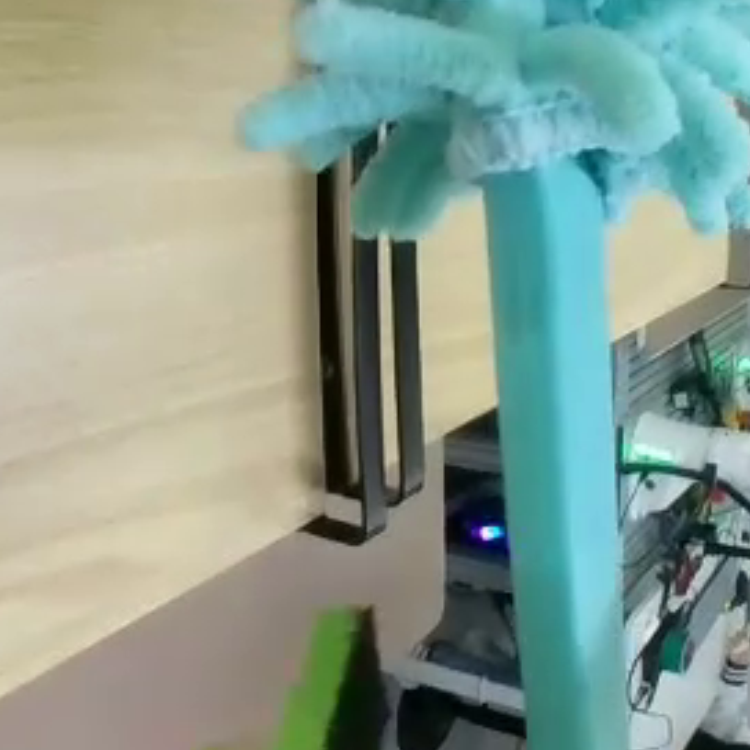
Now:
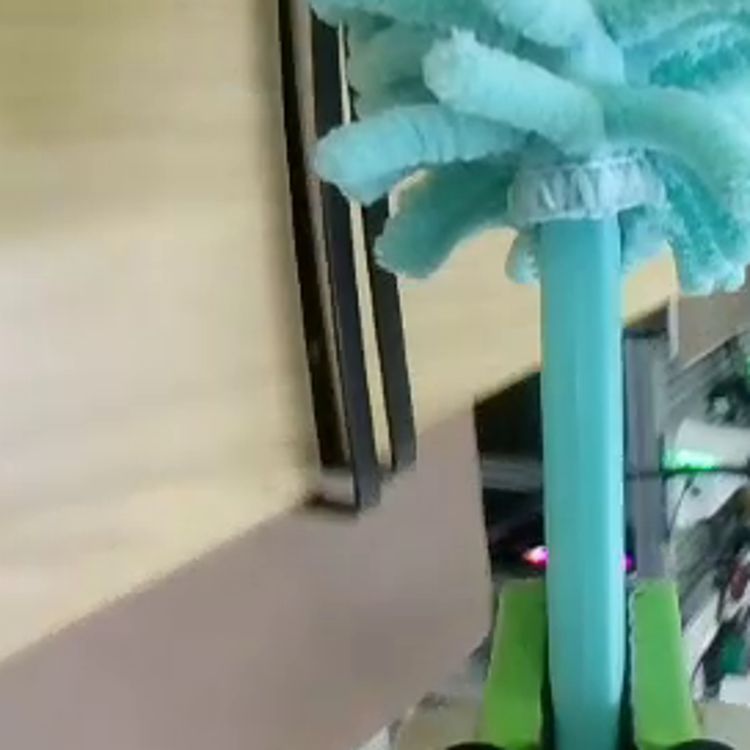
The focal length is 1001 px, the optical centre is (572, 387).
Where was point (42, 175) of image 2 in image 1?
[71, 185]
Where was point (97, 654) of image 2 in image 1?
hidden
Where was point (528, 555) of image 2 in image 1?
[479, 533]
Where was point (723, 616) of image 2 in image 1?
[667, 609]
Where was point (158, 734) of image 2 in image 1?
[113, 708]
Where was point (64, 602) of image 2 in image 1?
[71, 626]
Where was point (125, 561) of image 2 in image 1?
[132, 583]
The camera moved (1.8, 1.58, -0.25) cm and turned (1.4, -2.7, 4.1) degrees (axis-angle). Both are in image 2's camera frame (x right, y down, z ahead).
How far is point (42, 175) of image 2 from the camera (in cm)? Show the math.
In image 1: (71, 185)
Lens distortion: too large to triangulate
Depth ≈ 18.9 cm
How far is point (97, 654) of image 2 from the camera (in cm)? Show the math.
In image 1: hidden, so can't triangulate
Depth ≈ 59.2 cm
